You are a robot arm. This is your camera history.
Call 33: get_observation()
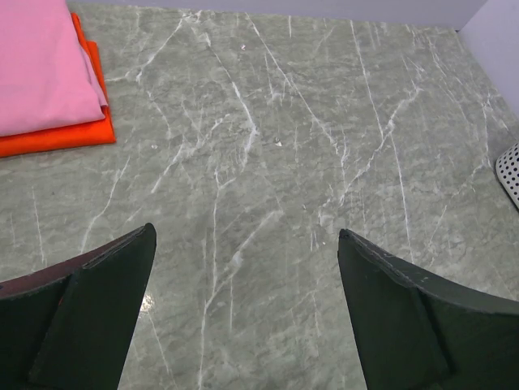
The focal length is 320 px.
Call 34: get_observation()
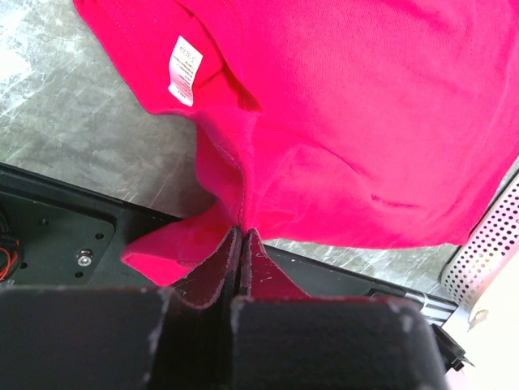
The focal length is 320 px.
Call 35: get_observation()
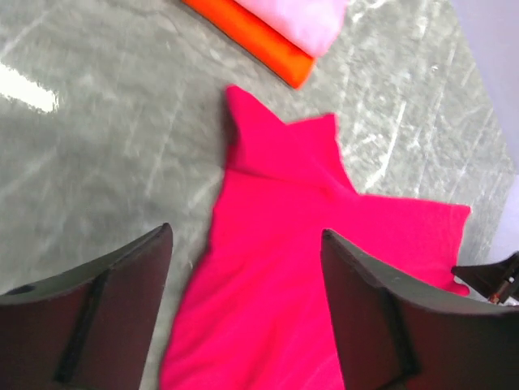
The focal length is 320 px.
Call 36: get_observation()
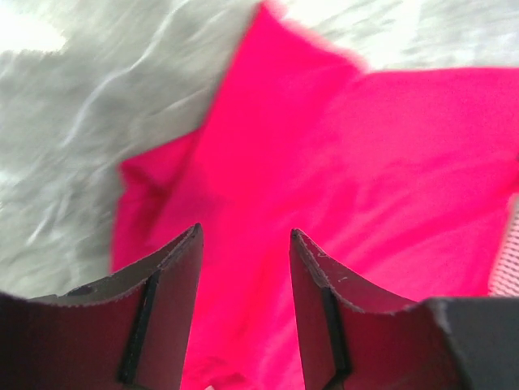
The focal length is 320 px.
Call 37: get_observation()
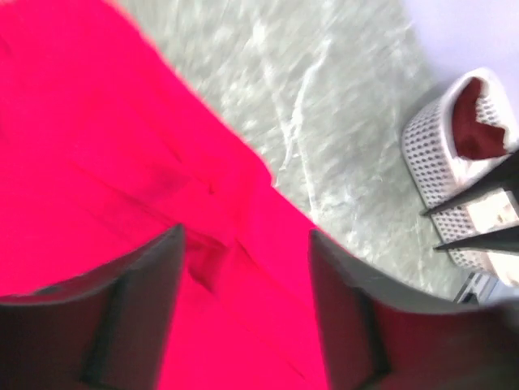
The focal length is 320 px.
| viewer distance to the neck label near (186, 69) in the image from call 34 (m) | 0.220 |
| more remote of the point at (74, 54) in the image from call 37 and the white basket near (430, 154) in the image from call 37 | white basket near (430, 154) in the image from call 37 |
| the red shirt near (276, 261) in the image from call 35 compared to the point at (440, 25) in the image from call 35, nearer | red shirt near (276, 261) in the image from call 35 |
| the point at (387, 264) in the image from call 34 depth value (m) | 0.502 |
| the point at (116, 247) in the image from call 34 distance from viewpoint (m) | 0.271 |
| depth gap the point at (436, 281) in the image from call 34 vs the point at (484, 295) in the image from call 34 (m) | 0.098 |
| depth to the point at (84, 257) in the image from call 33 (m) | 0.102 |
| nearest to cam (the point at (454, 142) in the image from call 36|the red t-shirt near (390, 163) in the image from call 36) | red t-shirt near (390, 163) in the image from call 36 |
